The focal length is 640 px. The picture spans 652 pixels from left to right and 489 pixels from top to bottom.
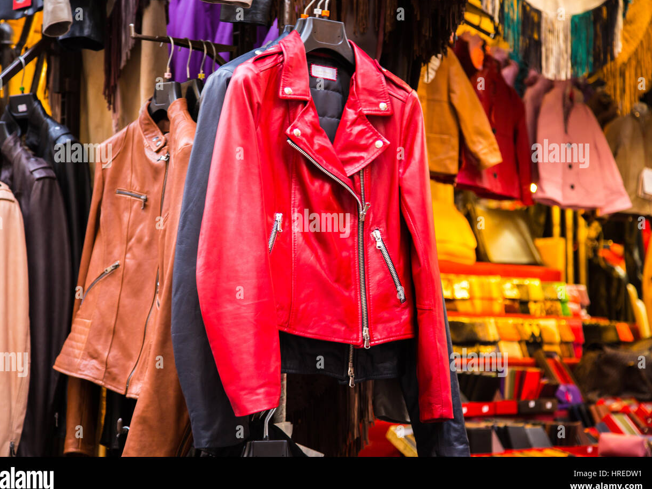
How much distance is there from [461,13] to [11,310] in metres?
1.68

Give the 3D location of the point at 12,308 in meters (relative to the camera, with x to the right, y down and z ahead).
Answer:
(-0.99, 0.20, 2.02)

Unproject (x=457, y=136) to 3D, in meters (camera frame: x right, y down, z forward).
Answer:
(0.60, -0.49, 2.92)

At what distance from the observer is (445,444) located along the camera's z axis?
163cm

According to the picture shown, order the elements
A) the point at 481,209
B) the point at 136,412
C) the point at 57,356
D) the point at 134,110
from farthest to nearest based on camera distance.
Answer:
1. the point at 481,209
2. the point at 134,110
3. the point at 57,356
4. the point at 136,412

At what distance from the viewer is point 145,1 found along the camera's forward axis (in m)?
2.59

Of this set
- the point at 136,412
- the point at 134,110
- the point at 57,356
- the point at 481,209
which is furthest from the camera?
the point at 481,209

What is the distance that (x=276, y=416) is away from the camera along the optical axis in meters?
1.79

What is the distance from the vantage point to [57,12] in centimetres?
207

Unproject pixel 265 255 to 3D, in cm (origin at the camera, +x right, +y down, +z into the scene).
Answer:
(-14, 2, 147)

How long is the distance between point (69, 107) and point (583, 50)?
2.24m

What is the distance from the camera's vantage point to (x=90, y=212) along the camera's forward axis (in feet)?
7.10

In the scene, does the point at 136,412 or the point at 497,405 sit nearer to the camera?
the point at 136,412

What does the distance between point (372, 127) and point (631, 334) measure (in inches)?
145

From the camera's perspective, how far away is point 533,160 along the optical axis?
3.30 m

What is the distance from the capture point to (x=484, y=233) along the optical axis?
4028mm

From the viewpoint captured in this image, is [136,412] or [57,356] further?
[57,356]

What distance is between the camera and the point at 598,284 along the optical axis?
4737mm

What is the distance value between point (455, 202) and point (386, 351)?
7.40 feet

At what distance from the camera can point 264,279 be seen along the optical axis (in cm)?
146

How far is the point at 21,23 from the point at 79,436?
258 cm

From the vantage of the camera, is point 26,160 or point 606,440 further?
point 606,440

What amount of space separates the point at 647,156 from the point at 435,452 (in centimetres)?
290
